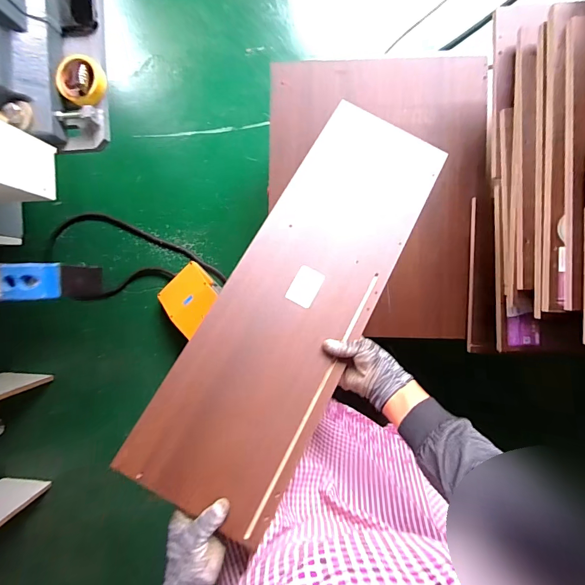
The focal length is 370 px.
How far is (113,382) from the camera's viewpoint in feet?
4.724

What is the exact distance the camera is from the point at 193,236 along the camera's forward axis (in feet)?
4.422

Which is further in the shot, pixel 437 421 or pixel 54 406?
pixel 54 406

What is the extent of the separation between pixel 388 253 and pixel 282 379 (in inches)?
10.95

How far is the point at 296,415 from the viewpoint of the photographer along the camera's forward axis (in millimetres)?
545

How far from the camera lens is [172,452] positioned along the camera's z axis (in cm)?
51.3

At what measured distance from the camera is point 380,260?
622 mm

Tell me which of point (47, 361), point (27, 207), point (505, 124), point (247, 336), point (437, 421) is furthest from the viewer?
point (47, 361)

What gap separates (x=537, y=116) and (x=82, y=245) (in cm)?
141.8

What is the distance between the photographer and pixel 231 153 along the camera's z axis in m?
1.278

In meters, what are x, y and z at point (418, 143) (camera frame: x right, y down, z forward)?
(0.242, -0.285, 0.701)

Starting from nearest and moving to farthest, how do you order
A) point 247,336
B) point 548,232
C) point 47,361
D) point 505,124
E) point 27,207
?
point 247,336 < point 548,232 < point 505,124 < point 27,207 < point 47,361

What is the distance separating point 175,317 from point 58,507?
1.065 metres

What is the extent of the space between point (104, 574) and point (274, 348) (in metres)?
1.864

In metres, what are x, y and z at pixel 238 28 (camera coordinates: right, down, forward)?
(-0.201, -0.974, 1.350)

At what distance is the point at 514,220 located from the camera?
746 mm

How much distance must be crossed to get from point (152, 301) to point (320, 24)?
3.881 feet

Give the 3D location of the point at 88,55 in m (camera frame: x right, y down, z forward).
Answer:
(-0.414, -0.481, 0.744)

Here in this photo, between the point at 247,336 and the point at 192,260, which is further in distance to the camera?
the point at 192,260

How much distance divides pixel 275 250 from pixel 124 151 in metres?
1.067

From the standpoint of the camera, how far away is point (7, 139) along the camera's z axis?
608 mm

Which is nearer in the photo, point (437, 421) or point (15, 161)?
point (437, 421)

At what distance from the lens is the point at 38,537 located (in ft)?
4.964
